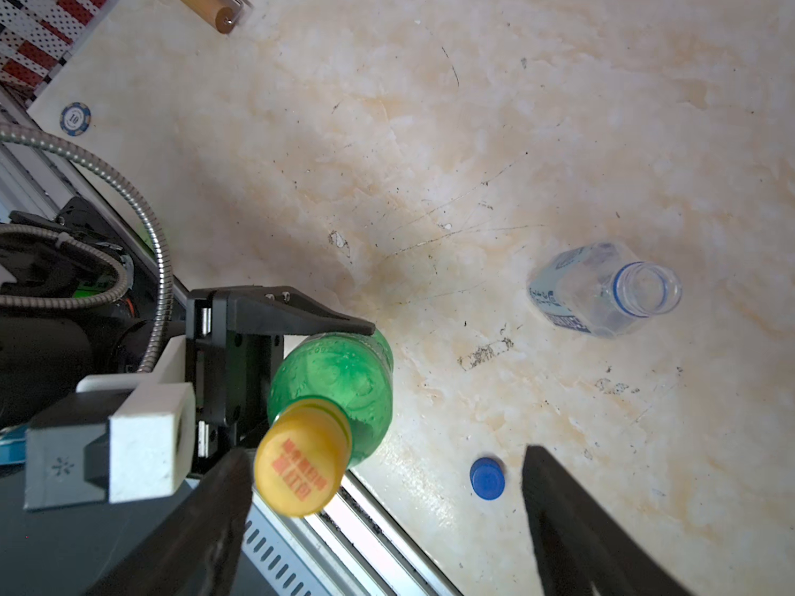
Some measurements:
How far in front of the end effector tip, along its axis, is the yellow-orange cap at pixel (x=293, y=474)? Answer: The approach-axis offset between the TCP and the yellow-orange cap at pixel (x=293, y=474) is 0.4 inches.
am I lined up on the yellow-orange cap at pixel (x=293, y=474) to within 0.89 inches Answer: no
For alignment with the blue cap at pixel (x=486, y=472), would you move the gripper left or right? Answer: To center on the blue cap at pixel (x=486, y=472), the arm must translate right.
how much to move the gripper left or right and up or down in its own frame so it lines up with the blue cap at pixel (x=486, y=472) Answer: The in-plane displacement from the gripper axis to the blue cap at pixel (x=486, y=472) amounts to 3.6 inches right and 9.0 inches down.
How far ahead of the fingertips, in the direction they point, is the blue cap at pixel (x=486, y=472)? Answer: Along the tool axis, the blue cap at pixel (x=486, y=472) sits beyond the tool tip by 6.6 inches.
